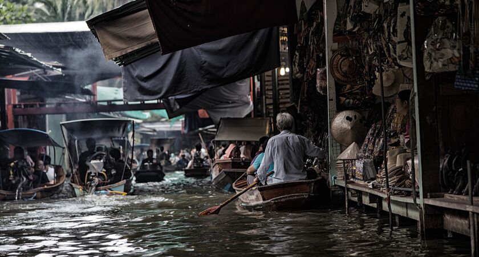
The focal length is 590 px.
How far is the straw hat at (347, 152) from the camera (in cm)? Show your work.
Endpoints: (338, 159), (356, 143)
Actual size ≈ 36.5 cm
Size in the image = √((356 − 338)² + (159 − 143)²) = 24 px
Distance = focal length × actual size / size in the image = 590 × 36.5 / 24 = 897.3 cm
